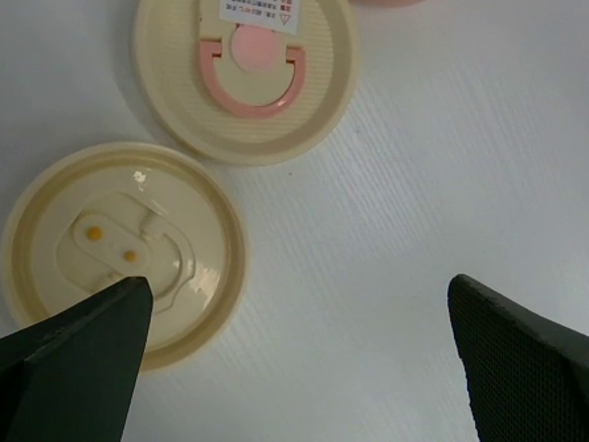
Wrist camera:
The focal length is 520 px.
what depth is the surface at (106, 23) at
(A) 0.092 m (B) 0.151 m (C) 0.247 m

C

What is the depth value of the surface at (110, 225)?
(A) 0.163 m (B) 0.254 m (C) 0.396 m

B

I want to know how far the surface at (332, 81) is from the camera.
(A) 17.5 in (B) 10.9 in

B

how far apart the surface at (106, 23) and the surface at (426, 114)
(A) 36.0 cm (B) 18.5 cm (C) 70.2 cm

B

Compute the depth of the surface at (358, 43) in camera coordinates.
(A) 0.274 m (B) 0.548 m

A

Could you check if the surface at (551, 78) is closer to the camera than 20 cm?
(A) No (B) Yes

A

